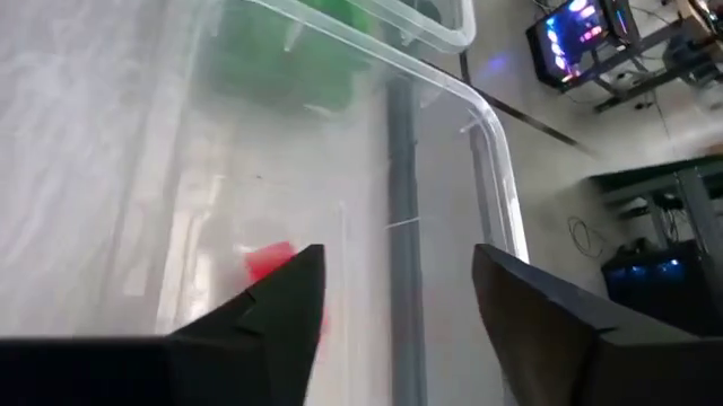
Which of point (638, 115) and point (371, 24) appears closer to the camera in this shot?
point (371, 24)

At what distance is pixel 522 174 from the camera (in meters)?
2.008

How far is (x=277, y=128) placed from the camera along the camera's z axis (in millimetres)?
323

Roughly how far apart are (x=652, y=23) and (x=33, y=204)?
3.587 meters

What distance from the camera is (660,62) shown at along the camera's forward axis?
280.6 cm

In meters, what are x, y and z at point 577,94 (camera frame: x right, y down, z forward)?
(1.715, -0.858, 2.846)

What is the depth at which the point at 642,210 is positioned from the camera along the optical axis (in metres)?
2.583

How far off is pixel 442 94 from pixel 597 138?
3147 millimetres

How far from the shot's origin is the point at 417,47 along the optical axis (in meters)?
0.242

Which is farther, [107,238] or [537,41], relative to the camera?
[537,41]

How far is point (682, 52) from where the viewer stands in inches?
106.92

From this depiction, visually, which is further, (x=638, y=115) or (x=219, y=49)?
(x=638, y=115)

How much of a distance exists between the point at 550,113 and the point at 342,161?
8.381 feet

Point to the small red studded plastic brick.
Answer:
(269, 263)

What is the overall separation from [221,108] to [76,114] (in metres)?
0.097

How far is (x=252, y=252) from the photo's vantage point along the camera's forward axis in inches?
10.85

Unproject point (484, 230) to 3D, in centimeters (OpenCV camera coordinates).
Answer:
(7.9, 1.7, 23.2)

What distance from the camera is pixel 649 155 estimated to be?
3.227 m
